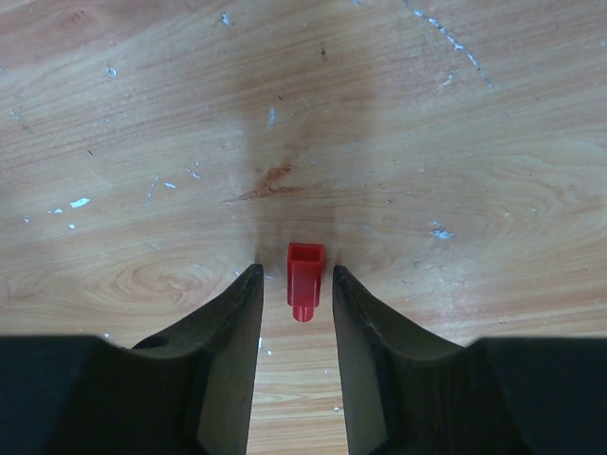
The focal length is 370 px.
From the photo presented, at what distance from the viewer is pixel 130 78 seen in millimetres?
112

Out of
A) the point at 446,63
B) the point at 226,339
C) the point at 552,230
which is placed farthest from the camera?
the point at 552,230

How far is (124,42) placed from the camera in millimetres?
107

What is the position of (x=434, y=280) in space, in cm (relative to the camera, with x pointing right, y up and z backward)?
(5.4, -2.2, -15.0)

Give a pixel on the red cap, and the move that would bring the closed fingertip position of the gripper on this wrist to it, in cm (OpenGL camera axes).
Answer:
(304, 282), offset (0.8, -0.2, 0.8)

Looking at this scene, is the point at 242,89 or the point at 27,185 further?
the point at 27,185

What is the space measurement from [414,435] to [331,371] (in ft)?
0.47

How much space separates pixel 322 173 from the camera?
126 millimetres

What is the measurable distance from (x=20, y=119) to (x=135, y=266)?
0.07 m

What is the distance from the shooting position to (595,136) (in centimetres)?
11.3

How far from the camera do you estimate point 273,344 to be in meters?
0.18

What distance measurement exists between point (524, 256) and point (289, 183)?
94mm

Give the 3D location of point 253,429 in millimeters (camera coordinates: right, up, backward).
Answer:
(-29, -127, -226)

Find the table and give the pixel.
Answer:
[427,114]

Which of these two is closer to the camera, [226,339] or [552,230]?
[226,339]

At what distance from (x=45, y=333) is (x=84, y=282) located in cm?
5.0

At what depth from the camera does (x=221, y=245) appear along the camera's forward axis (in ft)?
0.48

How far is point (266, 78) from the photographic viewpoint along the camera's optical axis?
0.360 ft

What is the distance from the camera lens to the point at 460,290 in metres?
0.15
